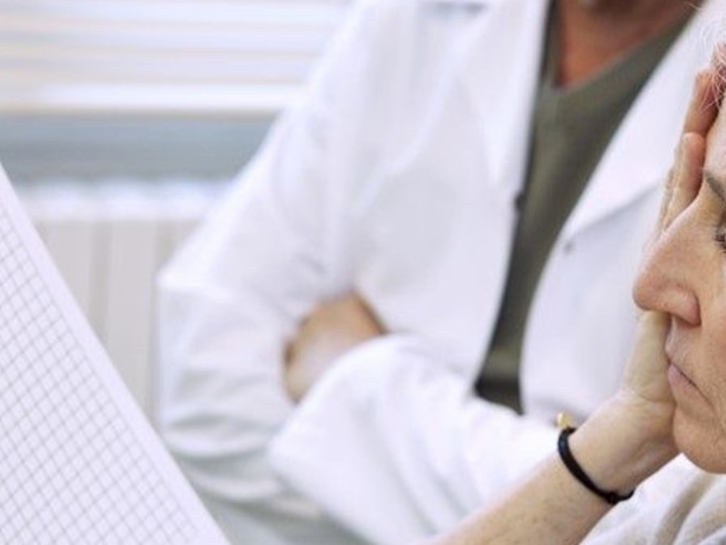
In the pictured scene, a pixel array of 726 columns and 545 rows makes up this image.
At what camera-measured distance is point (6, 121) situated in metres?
2.37

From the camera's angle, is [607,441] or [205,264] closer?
[607,441]

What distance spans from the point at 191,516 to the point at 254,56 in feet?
4.90

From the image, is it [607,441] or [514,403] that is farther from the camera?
[514,403]

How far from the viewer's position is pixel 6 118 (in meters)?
2.36

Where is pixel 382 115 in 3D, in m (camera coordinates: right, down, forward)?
(0.02, -0.14, 1.61)

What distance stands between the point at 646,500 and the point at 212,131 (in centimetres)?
140

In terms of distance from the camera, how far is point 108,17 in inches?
90.4

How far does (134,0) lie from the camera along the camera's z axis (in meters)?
2.31

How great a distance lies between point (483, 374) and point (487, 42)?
0.96ft

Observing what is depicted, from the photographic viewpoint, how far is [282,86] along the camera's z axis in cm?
239

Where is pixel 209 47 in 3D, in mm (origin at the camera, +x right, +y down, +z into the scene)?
(-200, -295, 2345)

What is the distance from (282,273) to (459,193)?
0.59 feet

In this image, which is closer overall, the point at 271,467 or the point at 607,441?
the point at 607,441

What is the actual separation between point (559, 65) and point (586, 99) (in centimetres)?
6

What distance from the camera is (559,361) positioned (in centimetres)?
142

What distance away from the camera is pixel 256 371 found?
4.97ft

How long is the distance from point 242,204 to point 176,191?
0.74 meters

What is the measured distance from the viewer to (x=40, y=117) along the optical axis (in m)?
2.37

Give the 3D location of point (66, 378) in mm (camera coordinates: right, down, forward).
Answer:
(-153, 55, 916)

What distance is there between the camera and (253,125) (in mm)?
2470
